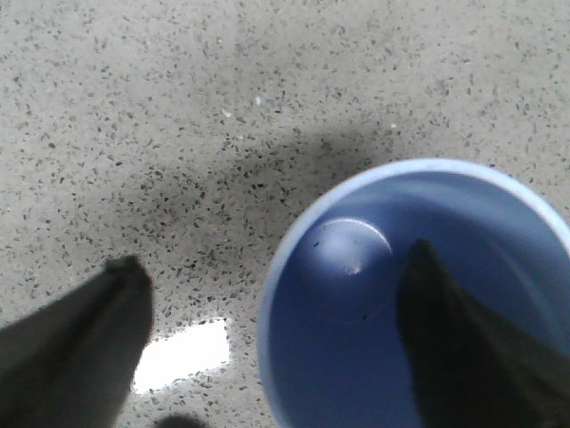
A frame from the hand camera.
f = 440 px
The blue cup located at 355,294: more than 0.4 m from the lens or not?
nope
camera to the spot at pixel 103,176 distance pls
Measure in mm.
About 200 mm from the camera.
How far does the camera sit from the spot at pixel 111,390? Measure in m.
The camera is 0.09 m from the spot at pixel 111,390.
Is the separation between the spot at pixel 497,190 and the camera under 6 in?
yep
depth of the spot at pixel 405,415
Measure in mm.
Roughly 126 mm.
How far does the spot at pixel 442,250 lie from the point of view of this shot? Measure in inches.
It's about 6 in away.
